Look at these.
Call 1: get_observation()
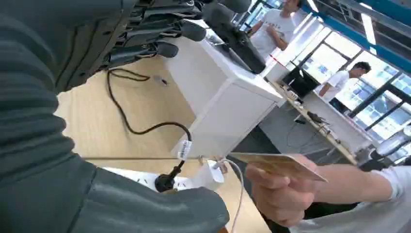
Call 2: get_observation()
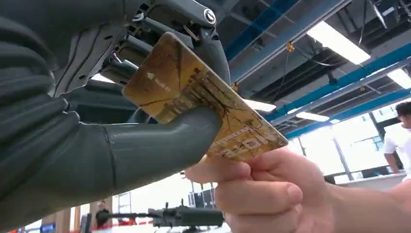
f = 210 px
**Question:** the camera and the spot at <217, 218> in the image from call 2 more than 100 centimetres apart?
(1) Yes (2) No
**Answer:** (2) No

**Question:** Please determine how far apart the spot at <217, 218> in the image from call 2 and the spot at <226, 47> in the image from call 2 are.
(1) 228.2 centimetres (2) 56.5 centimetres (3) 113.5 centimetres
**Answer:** (1) 228.2 centimetres

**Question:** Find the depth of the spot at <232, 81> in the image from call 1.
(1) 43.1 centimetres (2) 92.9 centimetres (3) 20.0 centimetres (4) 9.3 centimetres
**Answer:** (1) 43.1 centimetres

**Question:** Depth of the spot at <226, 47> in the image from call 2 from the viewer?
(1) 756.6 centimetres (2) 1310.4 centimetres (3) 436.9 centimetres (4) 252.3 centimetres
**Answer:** (4) 252.3 centimetres

